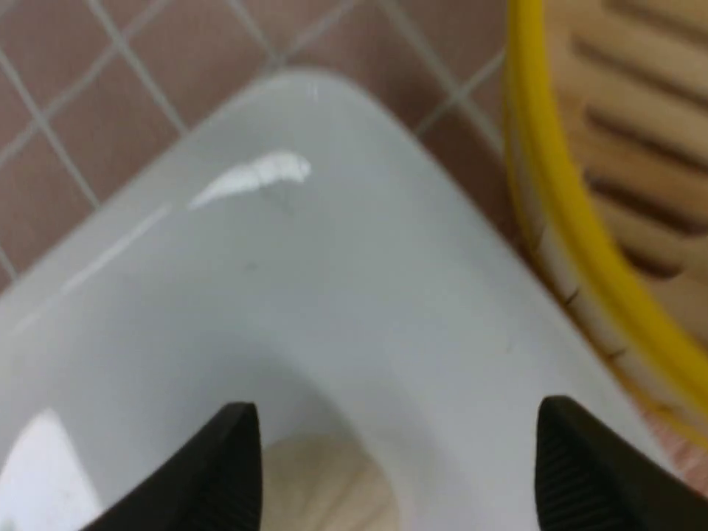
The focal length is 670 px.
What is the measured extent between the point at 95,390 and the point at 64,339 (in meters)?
0.021

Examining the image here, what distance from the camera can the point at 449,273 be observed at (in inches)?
8.02

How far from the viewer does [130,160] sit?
0.815 ft

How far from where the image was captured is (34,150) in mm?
258

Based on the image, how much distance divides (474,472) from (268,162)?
0.118 m

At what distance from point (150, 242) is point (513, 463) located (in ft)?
0.455

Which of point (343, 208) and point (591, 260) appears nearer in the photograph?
point (591, 260)

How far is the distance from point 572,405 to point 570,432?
13mm

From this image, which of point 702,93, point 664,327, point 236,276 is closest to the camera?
point 664,327

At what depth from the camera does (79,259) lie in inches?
9.06

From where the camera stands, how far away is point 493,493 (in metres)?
0.199

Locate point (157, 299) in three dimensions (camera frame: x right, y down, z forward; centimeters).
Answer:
(-6.8, 1.2, 23.2)

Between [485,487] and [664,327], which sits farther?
[485,487]

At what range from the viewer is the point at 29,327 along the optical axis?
234 millimetres

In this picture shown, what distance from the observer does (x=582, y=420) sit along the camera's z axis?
0.104 m

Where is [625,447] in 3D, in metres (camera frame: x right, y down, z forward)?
(0.039, 0.026, 0.095)

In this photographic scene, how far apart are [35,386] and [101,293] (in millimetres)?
40

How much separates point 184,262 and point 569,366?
13.0cm

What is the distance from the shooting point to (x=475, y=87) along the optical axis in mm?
222

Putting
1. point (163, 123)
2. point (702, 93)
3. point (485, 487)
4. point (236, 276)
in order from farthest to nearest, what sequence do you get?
1. point (163, 123)
2. point (236, 276)
3. point (485, 487)
4. point (702, 93)

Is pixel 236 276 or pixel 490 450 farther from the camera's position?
pixel 236 276

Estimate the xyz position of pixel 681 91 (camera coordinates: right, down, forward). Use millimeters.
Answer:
(88, -47, 181)

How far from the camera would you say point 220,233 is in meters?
0.228
